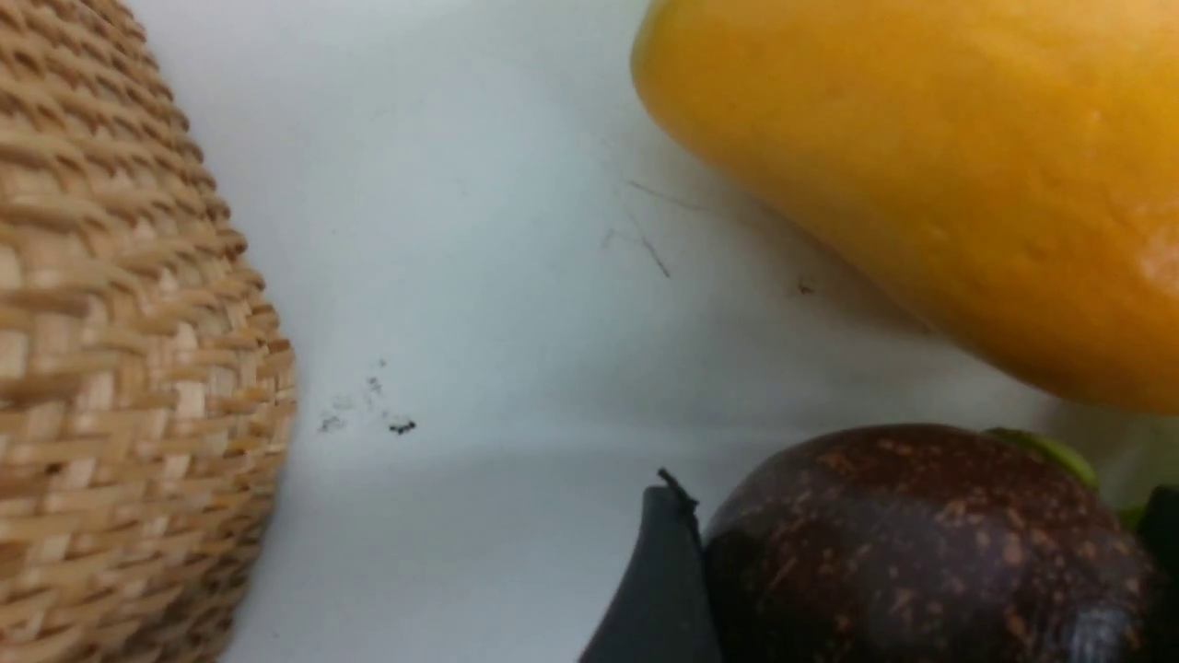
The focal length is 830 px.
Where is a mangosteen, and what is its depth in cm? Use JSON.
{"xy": [921, 541], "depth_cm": 8.7}
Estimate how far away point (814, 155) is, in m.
0.11
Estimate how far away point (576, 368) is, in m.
0.15
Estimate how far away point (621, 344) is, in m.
0.16
